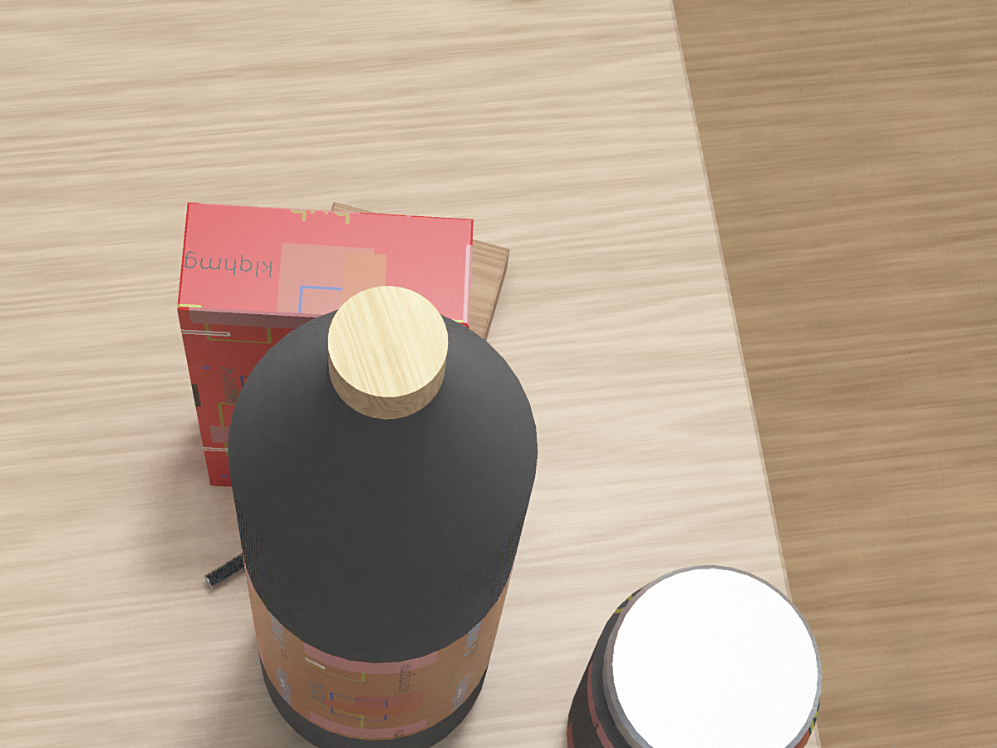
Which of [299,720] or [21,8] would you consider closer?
[299,720]

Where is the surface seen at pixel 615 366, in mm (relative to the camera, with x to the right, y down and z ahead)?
(48, -3, 877)

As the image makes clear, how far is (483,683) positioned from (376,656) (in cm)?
16.6

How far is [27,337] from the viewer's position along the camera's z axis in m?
0.86

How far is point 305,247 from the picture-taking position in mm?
692

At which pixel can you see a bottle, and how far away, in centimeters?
[380,517], 57.6 centimeters

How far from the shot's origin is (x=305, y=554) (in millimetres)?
591

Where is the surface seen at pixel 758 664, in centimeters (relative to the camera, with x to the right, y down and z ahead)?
(8.7, 9.7, 71.6)

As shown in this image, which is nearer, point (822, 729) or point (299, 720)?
point (299, 720)

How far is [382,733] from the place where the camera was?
76.5cm

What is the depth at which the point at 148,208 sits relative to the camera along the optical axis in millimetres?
889

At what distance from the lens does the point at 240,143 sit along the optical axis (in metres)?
0.90

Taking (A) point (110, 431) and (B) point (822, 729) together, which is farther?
(B) point (822, 729)

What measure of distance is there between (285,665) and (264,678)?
0.09 meters

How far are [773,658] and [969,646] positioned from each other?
863mm

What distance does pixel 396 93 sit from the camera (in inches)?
36.06

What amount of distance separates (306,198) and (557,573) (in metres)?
0.19

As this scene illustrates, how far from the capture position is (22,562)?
0.83 meters
